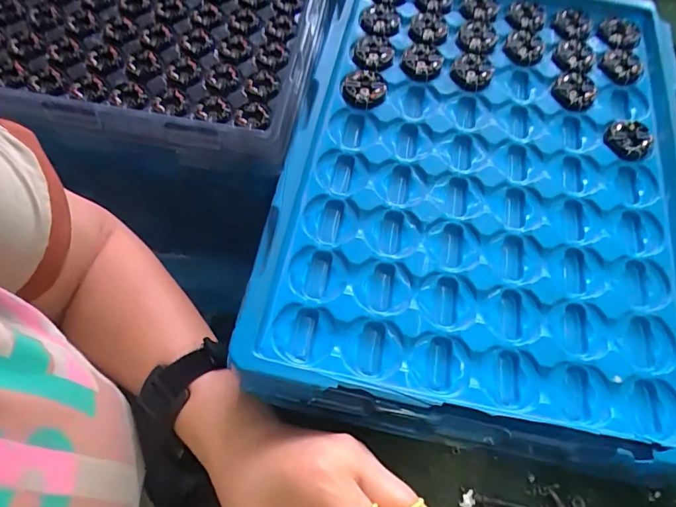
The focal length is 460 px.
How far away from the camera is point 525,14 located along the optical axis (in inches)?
16.19

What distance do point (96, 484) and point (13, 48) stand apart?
0.44 meters

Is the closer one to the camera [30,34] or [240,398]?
[240,398]

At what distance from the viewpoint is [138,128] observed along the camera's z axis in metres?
0.43

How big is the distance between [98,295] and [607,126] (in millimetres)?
397

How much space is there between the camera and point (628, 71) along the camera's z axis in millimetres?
384

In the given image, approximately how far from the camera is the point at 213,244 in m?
0.59

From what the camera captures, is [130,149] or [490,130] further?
[130,149]

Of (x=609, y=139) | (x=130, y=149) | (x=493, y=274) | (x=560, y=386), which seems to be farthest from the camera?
(x=130, y=149)

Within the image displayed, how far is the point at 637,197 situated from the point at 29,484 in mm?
397

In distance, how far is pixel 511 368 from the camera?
0.888 ft

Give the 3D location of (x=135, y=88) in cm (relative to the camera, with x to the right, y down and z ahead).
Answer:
(-19.3, -15.7, 44.2)

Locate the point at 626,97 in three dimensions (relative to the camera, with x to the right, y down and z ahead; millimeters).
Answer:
(233, -126, 376)

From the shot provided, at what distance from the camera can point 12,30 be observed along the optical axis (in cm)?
46.6

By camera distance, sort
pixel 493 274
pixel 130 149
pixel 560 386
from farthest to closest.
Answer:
pixel 130 149 > pixel 493 274 > pixel 560 386

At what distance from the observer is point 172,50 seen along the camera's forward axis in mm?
471

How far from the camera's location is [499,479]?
0.920 ft

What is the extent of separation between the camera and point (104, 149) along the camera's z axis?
1.485 feet

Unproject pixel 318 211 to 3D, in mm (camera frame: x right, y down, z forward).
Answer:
(-13, -28, 306)

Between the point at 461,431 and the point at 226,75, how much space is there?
0.39 metres

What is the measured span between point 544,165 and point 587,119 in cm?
6.6

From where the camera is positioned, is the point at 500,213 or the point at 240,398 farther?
the point at 500,213

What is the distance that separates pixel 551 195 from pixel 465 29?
0.17 m
